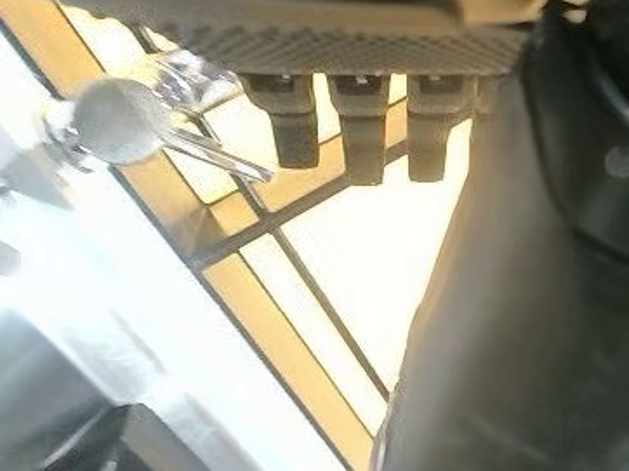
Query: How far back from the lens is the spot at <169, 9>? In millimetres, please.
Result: ~65 mm
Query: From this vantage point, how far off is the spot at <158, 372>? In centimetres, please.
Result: ~34.9 cm
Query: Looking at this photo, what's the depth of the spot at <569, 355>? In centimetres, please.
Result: ~5.4 cm
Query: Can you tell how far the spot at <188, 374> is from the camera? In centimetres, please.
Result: ~35.5 cm
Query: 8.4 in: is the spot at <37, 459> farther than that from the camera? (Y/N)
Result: Y
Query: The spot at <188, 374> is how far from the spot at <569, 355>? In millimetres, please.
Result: ~325 mm
